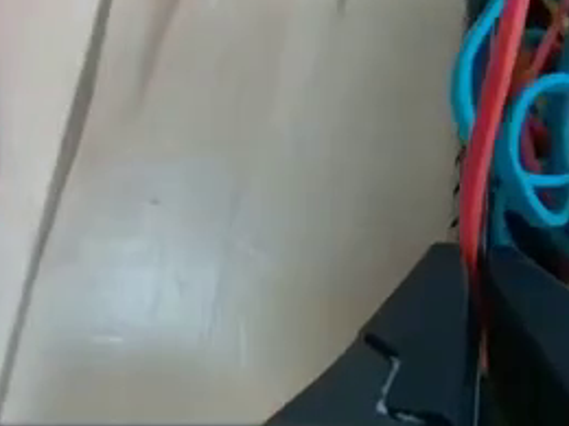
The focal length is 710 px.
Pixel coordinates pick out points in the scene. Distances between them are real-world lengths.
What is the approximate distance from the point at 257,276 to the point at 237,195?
1.9cm

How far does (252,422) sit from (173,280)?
0.116 feet

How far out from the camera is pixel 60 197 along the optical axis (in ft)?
0.544

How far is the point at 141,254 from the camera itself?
6.45 inches

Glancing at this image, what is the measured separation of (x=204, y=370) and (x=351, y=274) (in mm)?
37

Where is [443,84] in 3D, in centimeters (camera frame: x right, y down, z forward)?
(3.8, -3.1, 16.9)

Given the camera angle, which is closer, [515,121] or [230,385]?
[515,121]

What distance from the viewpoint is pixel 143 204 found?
0.165 m

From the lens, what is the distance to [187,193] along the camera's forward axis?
0.543ft

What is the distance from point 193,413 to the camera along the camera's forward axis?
0.522 feet

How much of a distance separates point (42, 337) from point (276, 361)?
0.048m

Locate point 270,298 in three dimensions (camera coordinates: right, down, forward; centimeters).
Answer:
(-0.2, 1.8, 16.2)

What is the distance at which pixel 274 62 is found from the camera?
0.558 feet

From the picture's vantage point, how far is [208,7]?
172mm

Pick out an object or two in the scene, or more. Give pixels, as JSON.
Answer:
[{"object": "red strand", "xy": [473, 202]}]

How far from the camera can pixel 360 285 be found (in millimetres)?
162
